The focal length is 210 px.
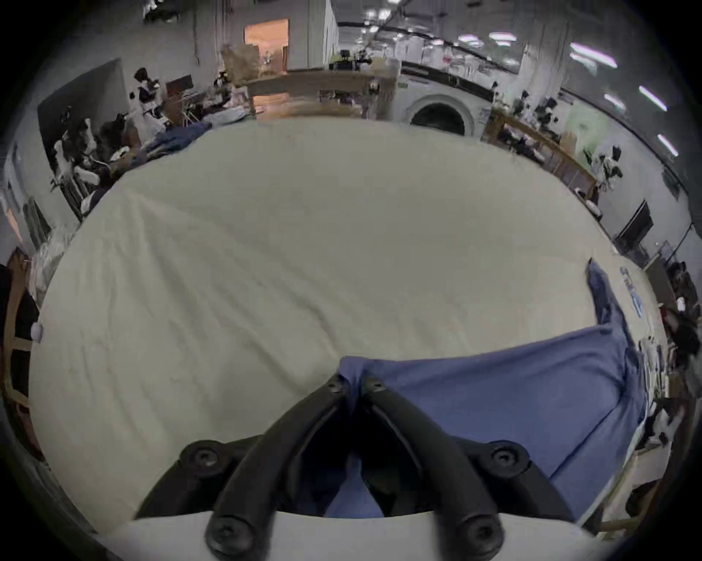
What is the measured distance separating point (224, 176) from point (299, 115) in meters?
1.17

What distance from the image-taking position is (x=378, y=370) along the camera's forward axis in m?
0.13

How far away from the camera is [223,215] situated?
23.1cm

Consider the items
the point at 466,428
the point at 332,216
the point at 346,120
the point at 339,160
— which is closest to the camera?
the point at 466,428

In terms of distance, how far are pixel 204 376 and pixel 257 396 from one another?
49 millimetres

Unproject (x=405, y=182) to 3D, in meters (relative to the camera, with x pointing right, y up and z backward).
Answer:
(0.089, 0.161, -0.309)

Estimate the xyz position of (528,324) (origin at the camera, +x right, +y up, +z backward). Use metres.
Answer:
(0.205, -0.051, -0.181)

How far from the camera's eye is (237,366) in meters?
0.14

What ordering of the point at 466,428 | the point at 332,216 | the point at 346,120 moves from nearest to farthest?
the point at 466,428 < the point at 332,216 < the point at 346,120

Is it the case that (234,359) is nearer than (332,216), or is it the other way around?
(234,359)

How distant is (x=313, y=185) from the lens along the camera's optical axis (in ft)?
0.92

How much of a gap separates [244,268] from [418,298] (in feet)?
0.56

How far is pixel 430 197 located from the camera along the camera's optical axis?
0.959 ft

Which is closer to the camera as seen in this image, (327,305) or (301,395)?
(301,395)

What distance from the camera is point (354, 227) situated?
0.772 feet

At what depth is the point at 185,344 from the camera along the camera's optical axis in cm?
14.0

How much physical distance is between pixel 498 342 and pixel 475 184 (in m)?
0.33

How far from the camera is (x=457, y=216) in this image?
272 millimetres

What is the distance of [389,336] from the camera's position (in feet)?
0.55

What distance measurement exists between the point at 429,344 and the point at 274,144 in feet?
1.57

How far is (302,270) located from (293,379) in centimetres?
10.0

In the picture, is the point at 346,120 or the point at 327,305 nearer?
the point at 327,305

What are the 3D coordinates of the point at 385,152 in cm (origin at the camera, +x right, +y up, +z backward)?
(7.1, 27.2, -38.2)
